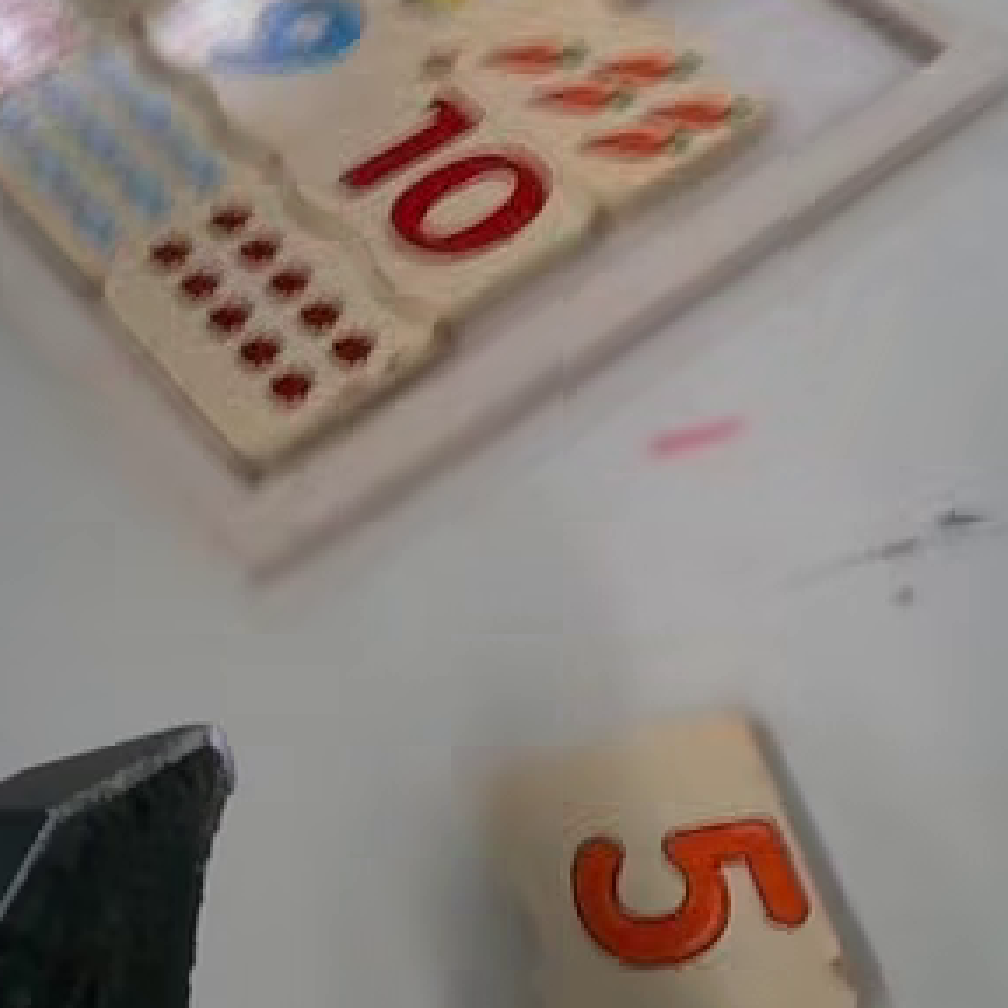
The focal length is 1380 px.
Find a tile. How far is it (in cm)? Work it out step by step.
Pixel: (652, 848)
Edges: (540, 949), (810, 864)
Size in the image = √((810 - 540)² + (949 - 864)²) = 283 px
Real size ≈ 2.8 cm
Depth = focal length · real size / size in the image = 1380 · 2.8 / 283 = 13.7 cm
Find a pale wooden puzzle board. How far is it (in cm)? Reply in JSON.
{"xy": [939, 68], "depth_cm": 18.8}
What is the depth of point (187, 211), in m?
0.17
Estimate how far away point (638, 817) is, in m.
0.14
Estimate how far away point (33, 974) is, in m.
0.07
